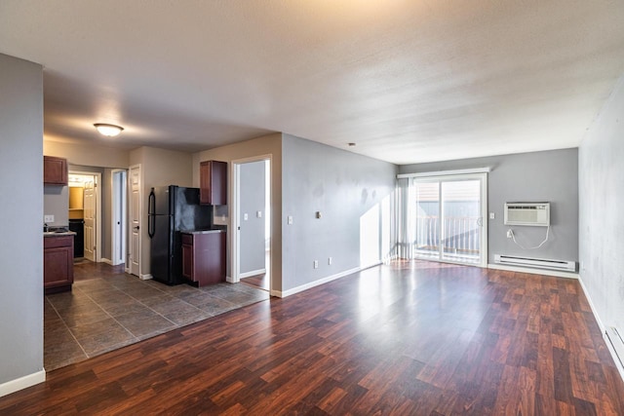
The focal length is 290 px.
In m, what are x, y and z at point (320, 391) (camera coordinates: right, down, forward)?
(0.06, 1.33, 2.11)

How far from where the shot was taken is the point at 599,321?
322 cm

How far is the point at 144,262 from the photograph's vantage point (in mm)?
5332

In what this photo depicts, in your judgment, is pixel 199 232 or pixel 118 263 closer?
pixel 199 232

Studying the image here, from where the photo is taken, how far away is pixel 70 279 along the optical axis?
15.0ft

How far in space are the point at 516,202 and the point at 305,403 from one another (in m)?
5.82

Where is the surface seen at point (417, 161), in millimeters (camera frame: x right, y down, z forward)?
(2502, -1107, 6867)

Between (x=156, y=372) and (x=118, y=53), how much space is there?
2439 mm

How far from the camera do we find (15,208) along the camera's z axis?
2105mm

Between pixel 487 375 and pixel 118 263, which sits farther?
pixel 118 263

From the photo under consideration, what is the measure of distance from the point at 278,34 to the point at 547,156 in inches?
235

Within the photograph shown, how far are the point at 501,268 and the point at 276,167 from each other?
5.14m

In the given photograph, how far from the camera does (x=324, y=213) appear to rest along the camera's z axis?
5039mm

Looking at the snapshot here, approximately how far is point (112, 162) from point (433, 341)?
6.03 metres

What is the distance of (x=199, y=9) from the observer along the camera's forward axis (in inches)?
62.0

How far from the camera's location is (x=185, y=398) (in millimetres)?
2021

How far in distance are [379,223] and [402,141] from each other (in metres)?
2.37

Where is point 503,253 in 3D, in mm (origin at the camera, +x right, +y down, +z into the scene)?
(3951, 945, 5988)

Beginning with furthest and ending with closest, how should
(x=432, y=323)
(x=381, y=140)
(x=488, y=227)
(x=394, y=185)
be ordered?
(x=394, y=185) > (x=488, y=227) > (x=381, y=140) > (x=432, y=323)

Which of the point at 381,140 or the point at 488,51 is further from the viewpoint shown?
the point at 381,140

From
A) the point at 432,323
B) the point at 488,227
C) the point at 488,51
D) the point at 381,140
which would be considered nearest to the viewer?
the point at 488,51

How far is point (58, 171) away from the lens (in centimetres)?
474

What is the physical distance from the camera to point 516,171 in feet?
19.1
